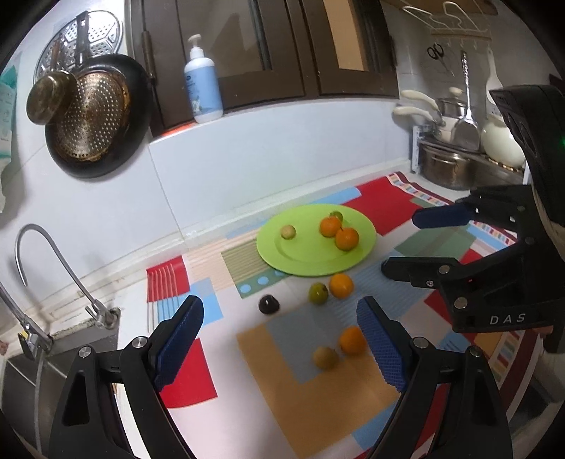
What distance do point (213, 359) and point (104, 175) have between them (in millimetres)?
359

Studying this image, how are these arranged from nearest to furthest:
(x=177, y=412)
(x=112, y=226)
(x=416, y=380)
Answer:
(x=416, y=380)
(x=177, y=412)
(x=112, y=226)

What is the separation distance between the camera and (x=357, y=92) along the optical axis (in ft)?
1.61

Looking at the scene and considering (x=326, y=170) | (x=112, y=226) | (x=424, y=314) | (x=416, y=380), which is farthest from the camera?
(x=326, y=170)

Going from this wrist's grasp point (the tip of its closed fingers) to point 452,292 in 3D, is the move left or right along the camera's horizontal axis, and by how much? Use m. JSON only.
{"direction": "right", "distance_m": 0.085}

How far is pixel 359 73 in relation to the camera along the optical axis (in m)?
0.46

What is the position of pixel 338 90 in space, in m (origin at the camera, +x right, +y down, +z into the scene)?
(0.156, -0.400, 0.467)

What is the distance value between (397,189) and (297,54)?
44.3 cm

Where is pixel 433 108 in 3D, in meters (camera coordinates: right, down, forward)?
(0.448, -0.383, 0.428)

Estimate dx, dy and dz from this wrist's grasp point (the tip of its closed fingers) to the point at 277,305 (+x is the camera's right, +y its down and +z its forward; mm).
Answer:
(-4, 53, 150)

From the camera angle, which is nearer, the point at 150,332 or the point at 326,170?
the point at 150,332

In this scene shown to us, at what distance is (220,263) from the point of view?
395mm

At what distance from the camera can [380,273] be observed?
0.31 metres

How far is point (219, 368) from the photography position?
0.23m

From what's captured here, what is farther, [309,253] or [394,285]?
[309,253]

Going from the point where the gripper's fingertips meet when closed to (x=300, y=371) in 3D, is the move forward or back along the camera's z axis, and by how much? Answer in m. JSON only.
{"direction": "forward", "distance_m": 0.081}

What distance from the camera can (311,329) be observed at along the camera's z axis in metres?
0.26

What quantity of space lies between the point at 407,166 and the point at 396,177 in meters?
0.10

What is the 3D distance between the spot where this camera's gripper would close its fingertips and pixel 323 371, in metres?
0.14

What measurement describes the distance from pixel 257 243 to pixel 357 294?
0.649 feet

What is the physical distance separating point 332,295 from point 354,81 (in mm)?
573

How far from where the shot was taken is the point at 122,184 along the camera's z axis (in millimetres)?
312

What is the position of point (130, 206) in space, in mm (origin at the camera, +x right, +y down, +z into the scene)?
(-284, -62, 337)

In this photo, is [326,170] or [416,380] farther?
[326,170]

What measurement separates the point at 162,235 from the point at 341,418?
0.43 m

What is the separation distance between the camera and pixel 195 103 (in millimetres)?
320

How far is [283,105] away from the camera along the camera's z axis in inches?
15.43
